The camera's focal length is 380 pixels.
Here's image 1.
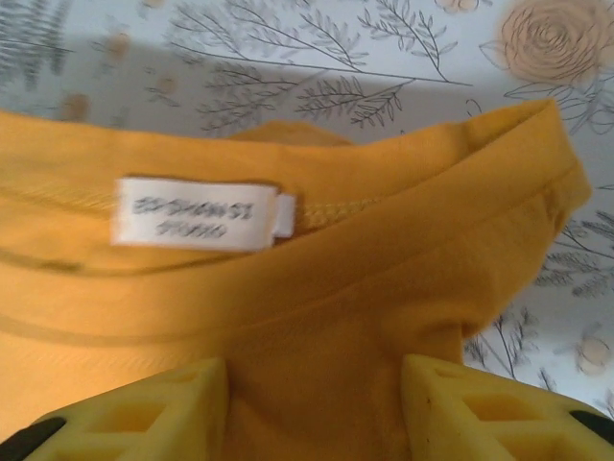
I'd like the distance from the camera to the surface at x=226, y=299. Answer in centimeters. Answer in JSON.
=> {"value_cm": 9.7}
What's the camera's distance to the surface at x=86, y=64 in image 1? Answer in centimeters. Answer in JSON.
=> {"value_cm": 20.7}
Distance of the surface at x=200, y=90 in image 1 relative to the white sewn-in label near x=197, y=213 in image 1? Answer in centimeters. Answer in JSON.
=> {"value_cm": 11.5}
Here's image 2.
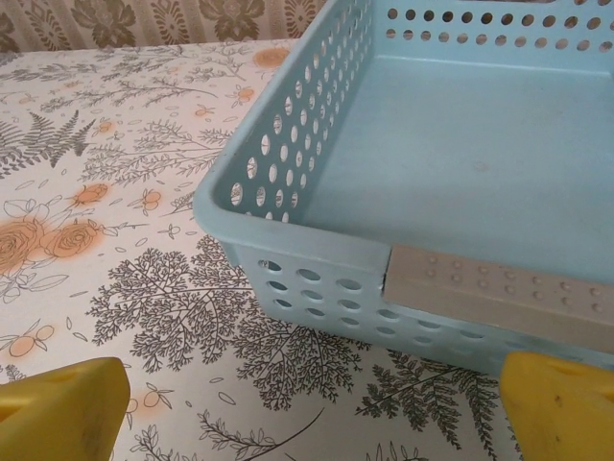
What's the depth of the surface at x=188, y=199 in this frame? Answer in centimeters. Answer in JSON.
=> {"value_cm": 24.0}
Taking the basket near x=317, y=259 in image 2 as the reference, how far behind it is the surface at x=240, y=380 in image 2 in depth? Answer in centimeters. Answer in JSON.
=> {"value_cm": 6.1}
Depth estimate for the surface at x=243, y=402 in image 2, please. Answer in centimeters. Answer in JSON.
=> {"value_cm": 15.8}
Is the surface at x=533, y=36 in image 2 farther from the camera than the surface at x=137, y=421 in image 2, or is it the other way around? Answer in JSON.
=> {"value": "surface at x=533, y=36 in image 2"}
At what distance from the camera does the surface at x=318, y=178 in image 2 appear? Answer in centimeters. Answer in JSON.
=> {"value_cm": 23.3}
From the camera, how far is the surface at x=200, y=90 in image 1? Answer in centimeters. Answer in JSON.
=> {"value_cm": 18.9}
